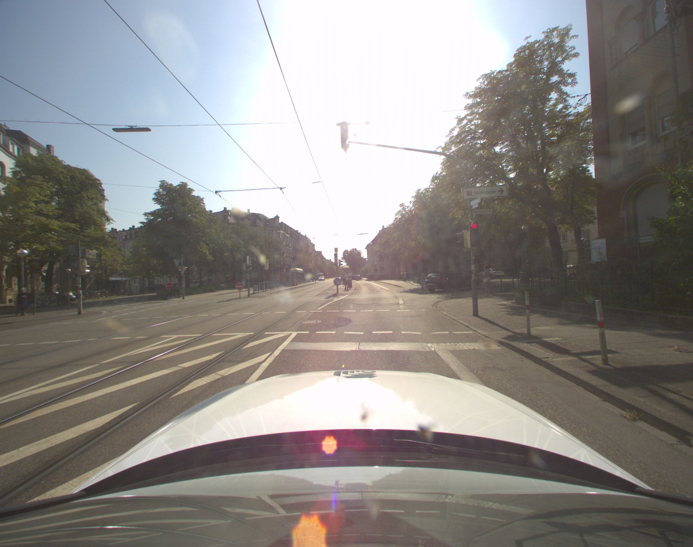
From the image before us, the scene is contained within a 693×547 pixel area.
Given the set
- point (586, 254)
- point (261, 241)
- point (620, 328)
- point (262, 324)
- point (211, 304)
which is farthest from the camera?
point (261, 241)

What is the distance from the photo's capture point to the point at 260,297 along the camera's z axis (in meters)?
20.6

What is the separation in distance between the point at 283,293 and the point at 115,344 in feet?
58.4

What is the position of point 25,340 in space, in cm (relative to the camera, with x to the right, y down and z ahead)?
(-1002, 208, 797)

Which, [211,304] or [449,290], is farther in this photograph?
[449,290]

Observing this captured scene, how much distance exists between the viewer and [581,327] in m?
5.96

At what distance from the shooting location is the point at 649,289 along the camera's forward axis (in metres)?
5.71

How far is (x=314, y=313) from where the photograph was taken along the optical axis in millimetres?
10148

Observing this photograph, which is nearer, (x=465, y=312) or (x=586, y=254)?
(x=465, y=312)

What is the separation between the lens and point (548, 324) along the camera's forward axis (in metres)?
6.47

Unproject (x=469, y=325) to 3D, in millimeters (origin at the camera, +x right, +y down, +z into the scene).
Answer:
(3334, 1488, 7341)

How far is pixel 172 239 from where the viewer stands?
33399mm

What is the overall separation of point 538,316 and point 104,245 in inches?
1527

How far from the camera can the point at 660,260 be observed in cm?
561

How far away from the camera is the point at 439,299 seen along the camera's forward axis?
46.4 feet

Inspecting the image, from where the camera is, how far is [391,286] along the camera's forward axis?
31.8 metres

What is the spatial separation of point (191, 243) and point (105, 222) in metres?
11.9

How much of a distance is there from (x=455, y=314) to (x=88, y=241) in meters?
35.2

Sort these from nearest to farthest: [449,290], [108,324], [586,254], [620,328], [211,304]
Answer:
[620,328], [108,324], [586,254], [211,304], [449,290]

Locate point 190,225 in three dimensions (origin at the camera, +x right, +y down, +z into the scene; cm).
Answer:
(-2065, -590, 3332)

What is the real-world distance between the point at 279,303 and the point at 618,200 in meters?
17.2

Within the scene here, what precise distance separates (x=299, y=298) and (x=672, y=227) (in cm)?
1634

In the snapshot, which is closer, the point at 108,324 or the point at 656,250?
the point at 656,250
